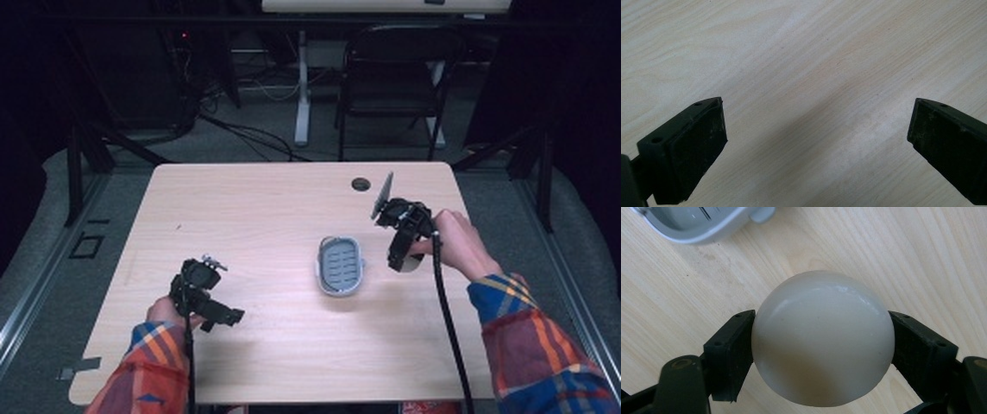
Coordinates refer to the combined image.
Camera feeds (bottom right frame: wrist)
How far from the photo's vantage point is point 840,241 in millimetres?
175

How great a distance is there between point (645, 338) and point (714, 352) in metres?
0.189

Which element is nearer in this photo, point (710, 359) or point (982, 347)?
point (710, 359)

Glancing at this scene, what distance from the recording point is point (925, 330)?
0.075 metres

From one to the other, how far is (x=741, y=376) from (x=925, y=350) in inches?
2.81

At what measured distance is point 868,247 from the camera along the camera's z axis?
0.583 feet

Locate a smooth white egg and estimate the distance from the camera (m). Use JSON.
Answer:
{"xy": [822, 338], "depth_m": 0.071}

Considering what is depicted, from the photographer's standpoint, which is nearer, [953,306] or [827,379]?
[827,379]

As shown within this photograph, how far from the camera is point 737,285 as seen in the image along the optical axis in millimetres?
183

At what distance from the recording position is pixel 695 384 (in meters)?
0.055

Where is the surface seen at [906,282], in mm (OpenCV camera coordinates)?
(105, -28, 189)

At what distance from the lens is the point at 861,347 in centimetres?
7.2

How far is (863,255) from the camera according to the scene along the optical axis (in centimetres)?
18.0

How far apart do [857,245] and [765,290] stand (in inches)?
3.86

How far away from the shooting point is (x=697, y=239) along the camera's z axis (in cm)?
11.7

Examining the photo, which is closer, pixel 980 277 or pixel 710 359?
pixel 710 359

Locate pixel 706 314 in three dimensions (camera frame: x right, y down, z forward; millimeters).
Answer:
(-98, 4, 190)

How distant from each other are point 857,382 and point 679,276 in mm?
184
